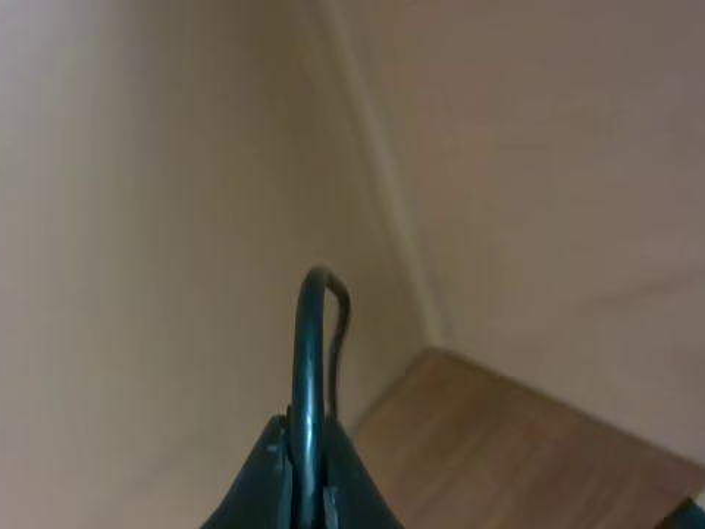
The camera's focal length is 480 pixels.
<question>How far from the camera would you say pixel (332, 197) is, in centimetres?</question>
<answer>Pixel (332, 197) sits about 49.1cm away.</answer>
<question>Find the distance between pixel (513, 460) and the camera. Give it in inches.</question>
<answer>20.1in.</answer>
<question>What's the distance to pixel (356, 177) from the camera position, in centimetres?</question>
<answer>Close to 50.5cm.</answer>
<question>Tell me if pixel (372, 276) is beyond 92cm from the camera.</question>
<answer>No</answer>
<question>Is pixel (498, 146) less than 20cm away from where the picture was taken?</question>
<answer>No</answer>
